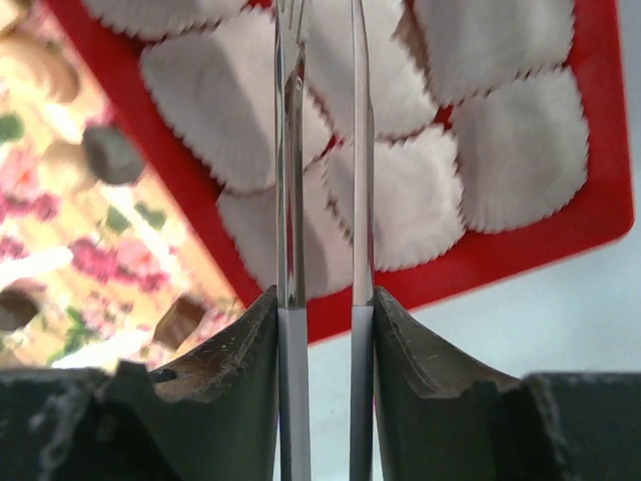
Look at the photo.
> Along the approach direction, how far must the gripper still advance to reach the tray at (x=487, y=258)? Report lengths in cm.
6.4
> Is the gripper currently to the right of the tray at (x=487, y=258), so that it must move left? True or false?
false
